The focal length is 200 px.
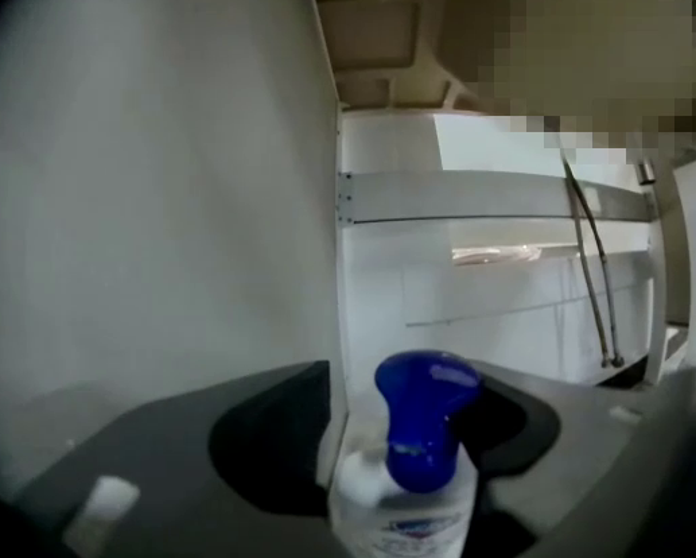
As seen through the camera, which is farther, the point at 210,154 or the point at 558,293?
the point at 558,293

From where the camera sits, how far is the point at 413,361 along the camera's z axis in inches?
2.67

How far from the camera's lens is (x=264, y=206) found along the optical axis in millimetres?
120

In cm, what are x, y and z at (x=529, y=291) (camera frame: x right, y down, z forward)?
(34.7, 3.3, 30.0)

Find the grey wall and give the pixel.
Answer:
(150, 185)

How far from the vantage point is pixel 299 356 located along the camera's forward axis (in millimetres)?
165

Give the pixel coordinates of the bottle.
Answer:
(405, 530)

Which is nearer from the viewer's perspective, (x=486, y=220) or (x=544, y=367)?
(x=486, y=220)

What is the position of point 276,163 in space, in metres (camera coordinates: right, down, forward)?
(-0.052, -0.079, 0.128)

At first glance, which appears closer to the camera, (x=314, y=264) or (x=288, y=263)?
(x=288, y=263)

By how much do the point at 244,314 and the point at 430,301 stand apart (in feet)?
1.001

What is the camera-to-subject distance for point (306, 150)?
0.179 metres

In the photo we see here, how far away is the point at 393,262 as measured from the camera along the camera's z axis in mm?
340

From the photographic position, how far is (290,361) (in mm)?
148

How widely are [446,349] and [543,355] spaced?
0.777 ft

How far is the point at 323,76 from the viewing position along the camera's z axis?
0.671 ft

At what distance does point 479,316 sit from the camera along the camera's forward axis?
32.2 centimetres

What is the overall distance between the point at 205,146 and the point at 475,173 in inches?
14.27

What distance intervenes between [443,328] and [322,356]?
0.230 m
